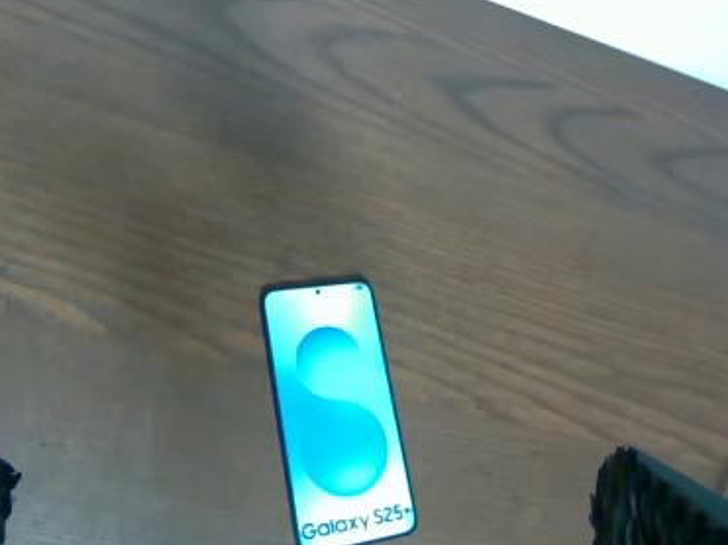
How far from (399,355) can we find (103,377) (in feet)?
0.609

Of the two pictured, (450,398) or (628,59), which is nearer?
(450,398)

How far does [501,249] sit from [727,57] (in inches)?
11.86

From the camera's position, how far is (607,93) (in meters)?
0.568

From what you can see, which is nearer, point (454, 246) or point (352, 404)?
point (352, 404)

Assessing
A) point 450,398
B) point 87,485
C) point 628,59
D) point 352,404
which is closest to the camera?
point 87,485

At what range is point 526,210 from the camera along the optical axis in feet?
1.637

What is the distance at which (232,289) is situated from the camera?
0.396m

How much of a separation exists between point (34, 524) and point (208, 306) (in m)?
0.151

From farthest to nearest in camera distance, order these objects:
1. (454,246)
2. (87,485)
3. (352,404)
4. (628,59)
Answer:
(628,59)
(454,246)
(352,404)
(87,485)

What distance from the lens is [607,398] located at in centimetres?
47.3

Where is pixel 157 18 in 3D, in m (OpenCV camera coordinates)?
(-0.145, -0.179, 0.433)

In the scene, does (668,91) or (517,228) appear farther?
(668,91)

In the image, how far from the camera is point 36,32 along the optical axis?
0.398 meters

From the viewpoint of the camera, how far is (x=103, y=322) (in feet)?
1.186

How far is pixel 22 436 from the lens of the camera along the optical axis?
0.329 meters

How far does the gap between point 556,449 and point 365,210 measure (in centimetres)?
20.7

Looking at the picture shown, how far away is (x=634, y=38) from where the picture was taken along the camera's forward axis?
1.898ft

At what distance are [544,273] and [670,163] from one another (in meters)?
0.179

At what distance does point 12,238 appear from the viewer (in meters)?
0.356

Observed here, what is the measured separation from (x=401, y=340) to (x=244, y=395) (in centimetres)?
11.1

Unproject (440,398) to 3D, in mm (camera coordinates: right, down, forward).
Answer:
(49, 83, 426)

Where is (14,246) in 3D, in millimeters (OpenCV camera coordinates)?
(-205, -15, 355)
